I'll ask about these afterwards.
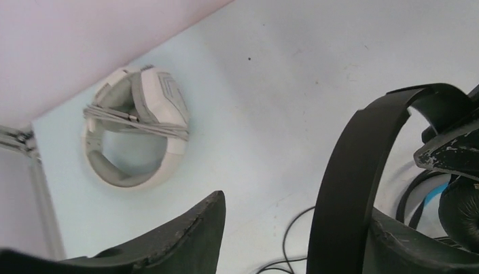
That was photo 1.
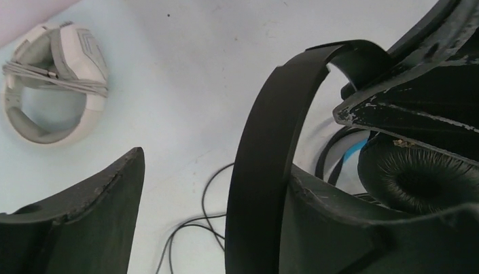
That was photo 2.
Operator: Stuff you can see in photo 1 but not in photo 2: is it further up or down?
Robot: up
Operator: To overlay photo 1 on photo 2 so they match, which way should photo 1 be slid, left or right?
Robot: left
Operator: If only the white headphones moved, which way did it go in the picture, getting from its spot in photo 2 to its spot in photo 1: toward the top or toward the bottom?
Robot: toward the bottom
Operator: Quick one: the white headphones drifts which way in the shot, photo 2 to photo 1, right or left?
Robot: right
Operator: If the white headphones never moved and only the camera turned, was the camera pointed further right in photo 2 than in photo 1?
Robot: yes
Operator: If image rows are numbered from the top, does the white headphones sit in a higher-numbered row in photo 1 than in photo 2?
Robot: yes
